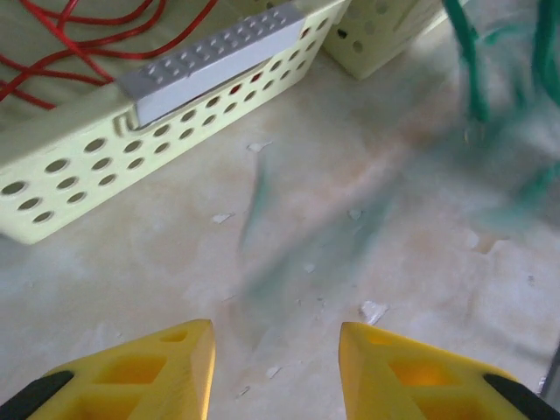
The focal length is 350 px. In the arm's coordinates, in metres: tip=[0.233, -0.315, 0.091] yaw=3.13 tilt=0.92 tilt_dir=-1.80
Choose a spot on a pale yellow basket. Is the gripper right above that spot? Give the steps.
Pale yellow basket: pixel (68, 157)
Going straight down, the gripper lands at: (230, 352)
Gap right in the image: about -0.071 m
Gap up in the image: about 0.060 m
Image right, in the arm's axes = (cos(yaw), sin(yaw)) = (cos(3.13), sin(3.13)) = (-1.000, 0.012)
Image up, in the arm's axes = (-sin(yaw), cos(yaw)) = (-0.012, -1.000)
Move = gap right * image right + gap up * image up = -0.071 * (-1.000, 0.012) + 0.060 * (-0.012, -1.000) = (0.070, -0.061) m
Goal = tip + move = (0.233, -0.315) + (0.070, -0.061) = (0.303, -0.376) m
Length of the move = sqrt(0.070^2 + (-0.061)^2) = 0.093 m
Lined up (within 0.02 m)? 0.093 >= 0.02, so no
